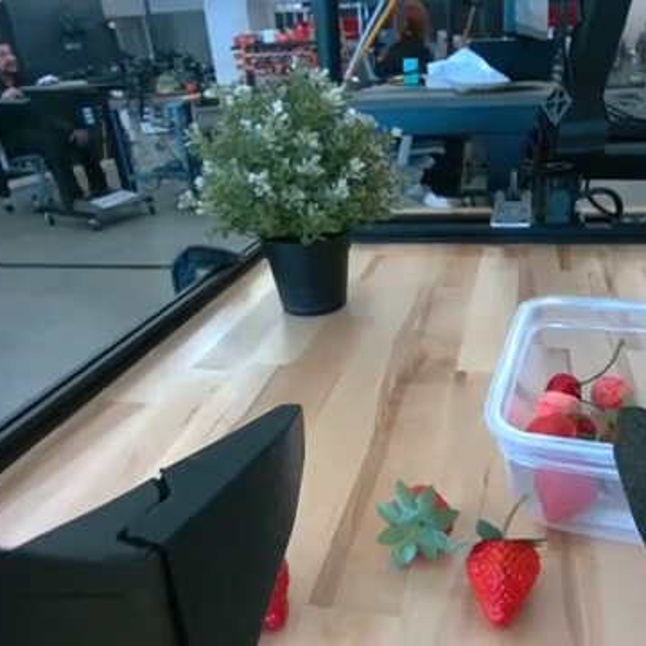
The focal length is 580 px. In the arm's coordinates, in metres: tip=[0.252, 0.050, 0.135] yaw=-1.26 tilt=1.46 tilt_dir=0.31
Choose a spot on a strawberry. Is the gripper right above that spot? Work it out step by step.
Strawberry: at (501, 564)
Where the gripper would land: below the image
Error right in the image ≈ 0.022 m
Error up in the image ≈ 0.093 m
Image right, in the arm's axes = (cos(yaw), sin(yaw)) = (cos(-1.26), sin(-1.26)) = (0.306, -0.952)
Image up, in the arm's axes = (-sin(yaw), cos(yaw)) = (0.952, 0.306)
Move = error right × image right + error up × image up = 0.022 × (0.306, -0.952) + 0.093 × (0.952, 0.306) = (0.095, 0.008) m
Goal = tip + move = (0.252, 0.050) + (0.095, 0.008) = (0.347, 0.058) m
Length of the move = √(0.095² + 0.008²) = 0.095 m
Lined up (within 0.02 m)? 0.095 ≥ 0.02, so no
